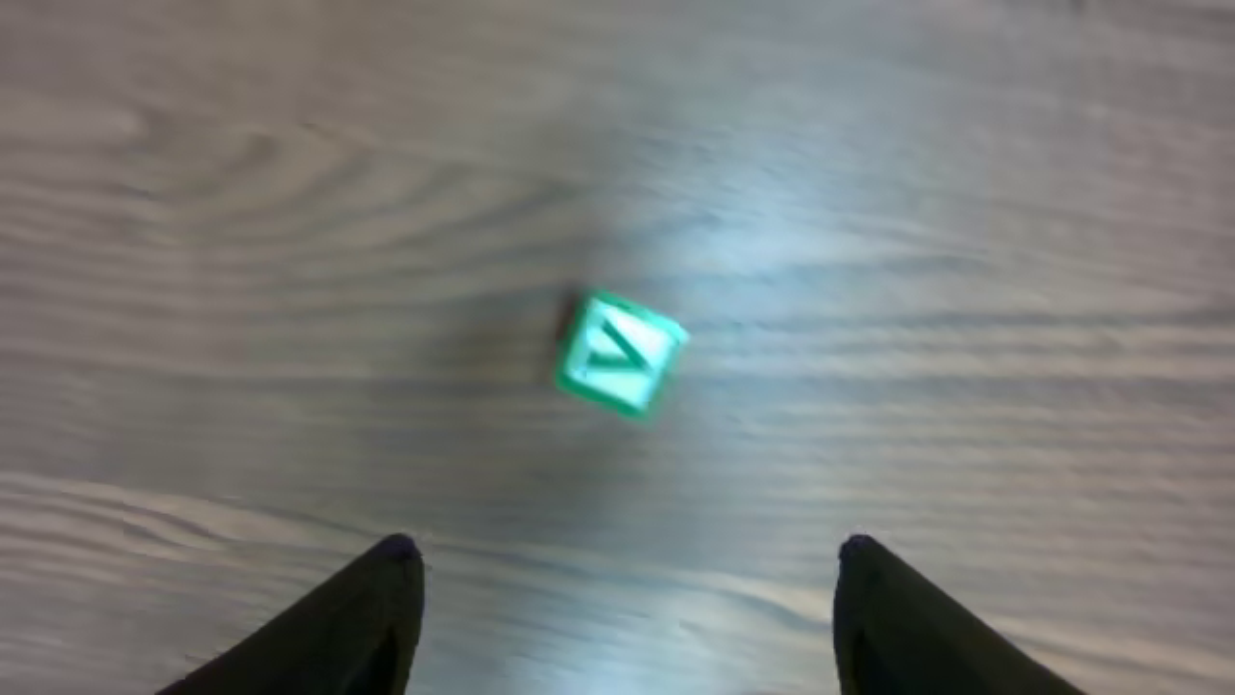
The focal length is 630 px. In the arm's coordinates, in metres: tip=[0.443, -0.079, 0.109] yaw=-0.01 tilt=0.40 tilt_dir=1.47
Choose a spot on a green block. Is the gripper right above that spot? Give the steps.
Green block: at (622, 356)
Going straight down, the gripper lands at: (603, 431)
Gap right in the image: about 0.005 m
Gap up in the image: about 0.027 m
Image right, in the arm's axes = (cos(yaw), sin(yaw)) = (cos(-0.01), sin(-0.01)) = (1.000, -0.010)
Image up, in the arm's axes = (-sin(yaw), cos(yaw)) = (0.010, 1.000)
Move = gap right * image right + gap up * image up = 0.005 * (1.000, -0.010) + 0.027 * (0.010, 1.000) = (0.005, 0.027) m
Goal = tip + move = (0.443, -0.079) + (0.005, 0.027) = (0.448, -0.052) m
Length of the move = sqrt(0.005^2 + 0.027^2) = 0.027 m
Lined up (within 0.02 m)? 0.027 >= 0.02, so no
